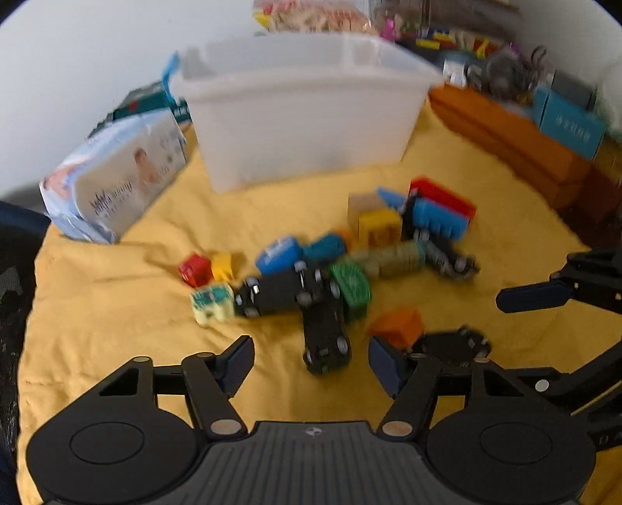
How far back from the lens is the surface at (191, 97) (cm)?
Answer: Roughly 18.5 centimetres.
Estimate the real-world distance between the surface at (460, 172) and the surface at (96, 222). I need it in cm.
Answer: Roughly 42.6 centimetres.
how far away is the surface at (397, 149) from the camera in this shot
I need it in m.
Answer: Roughly 0.321 metres.
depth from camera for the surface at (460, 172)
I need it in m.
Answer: Roughly 0.327 metres.
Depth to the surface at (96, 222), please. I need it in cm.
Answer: Roughly 22.2 centimetres.
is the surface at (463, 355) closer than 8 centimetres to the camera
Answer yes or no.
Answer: No.
